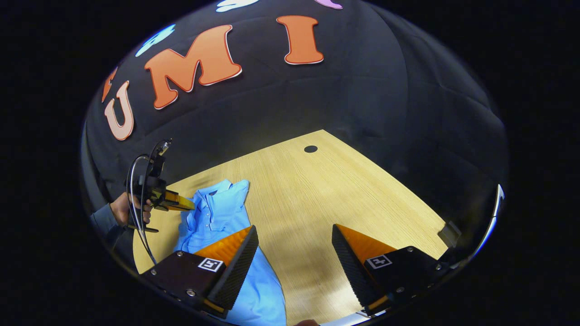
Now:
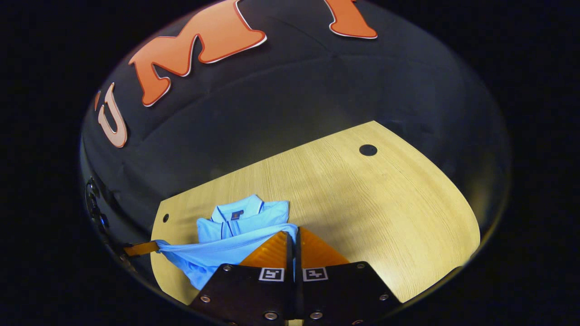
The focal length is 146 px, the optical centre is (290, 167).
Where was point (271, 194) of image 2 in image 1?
[238, 180]
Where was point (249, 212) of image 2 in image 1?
[222, 190]
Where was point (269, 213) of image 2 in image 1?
[235, 188]
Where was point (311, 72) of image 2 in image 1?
[269, 95]
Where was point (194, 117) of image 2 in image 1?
[190, 121]
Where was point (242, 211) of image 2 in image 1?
[216, 191]
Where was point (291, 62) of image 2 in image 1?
[256, 88]
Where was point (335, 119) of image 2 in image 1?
[289, 128]
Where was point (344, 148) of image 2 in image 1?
[293, 149]
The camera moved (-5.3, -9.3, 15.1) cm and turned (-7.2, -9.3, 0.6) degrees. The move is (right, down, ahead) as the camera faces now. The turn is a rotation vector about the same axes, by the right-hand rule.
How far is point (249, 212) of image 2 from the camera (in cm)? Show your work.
In image 1: (222, 190)
Lens distortion: too large to triangulate
Estimated depth ≈ 33.0 cm
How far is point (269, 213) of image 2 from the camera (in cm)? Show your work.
In image 1: (235, 188)
Lens distortion: too large to triangulate
Estimated depth ≈ 30.5 cm
